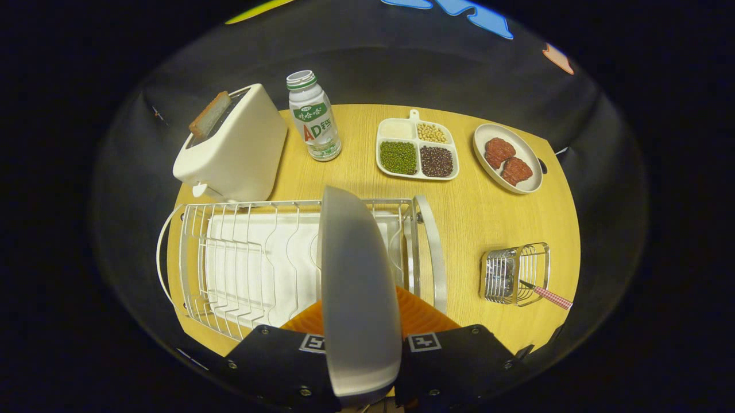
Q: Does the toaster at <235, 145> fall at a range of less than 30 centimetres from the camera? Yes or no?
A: yes
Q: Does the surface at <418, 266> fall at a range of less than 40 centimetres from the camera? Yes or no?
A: yes
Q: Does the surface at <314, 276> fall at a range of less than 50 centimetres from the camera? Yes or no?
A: yes
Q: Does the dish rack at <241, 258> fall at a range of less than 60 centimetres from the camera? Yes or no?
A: yes
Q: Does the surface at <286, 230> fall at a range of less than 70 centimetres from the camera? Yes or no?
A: yes
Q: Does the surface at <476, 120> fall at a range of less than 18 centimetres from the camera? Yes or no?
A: no
